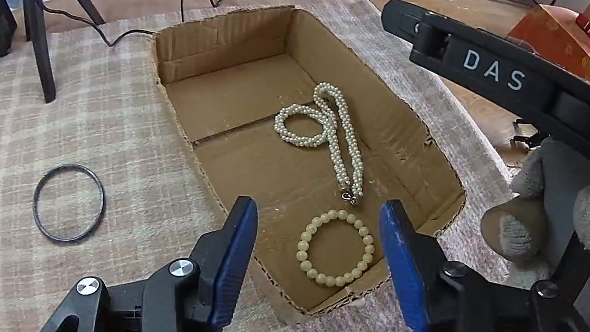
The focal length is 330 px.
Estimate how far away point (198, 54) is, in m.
0.298
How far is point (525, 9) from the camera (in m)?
2.080
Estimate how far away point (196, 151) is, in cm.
25.8
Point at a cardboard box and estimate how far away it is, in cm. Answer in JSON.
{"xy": [231, 70], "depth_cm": 32.7}
